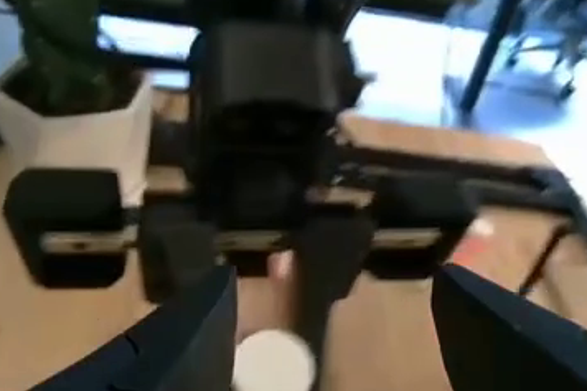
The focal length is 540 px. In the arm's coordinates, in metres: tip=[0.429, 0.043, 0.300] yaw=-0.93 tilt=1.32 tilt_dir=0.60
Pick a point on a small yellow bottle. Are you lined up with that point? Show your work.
Small yellow bottle: pixel (272, 380)
Spot straight below the gripper: below the image
Offset right in the image: about -0.006 m
Offset up in the image: about 0.024 m
Image right, in the arm's axes = (cos(yaw), sin(yaw)) = (cos(-0.93), sin(-0.93)) = (0.598, -0.802)
Image up, in the arm's axes = (-sin(yaw), cos(yaw)) = (0.802, 0.598)
Move = offset right * image right + offset up * image up = -0.006 * (0.598, -0.802) + 0.024 * (0.802, 0.598) = (0.016, 0.019) m
Goal = tip + move = (0.429, 0.043) + (0.016, 0.019) = (0.445, 0.062) m
Length of the move = sqrt(0.016^2 + 0.019^2) = 0.025 m
Lined up (within 0.02 m)? 0.025 >= 0.02, so no
